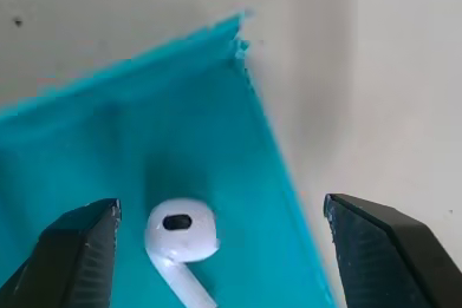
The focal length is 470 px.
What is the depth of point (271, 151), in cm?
12.3
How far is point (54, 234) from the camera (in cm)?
8.0
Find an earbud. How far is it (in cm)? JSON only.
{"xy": [181, 231], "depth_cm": 11.2}
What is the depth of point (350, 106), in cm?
12.6
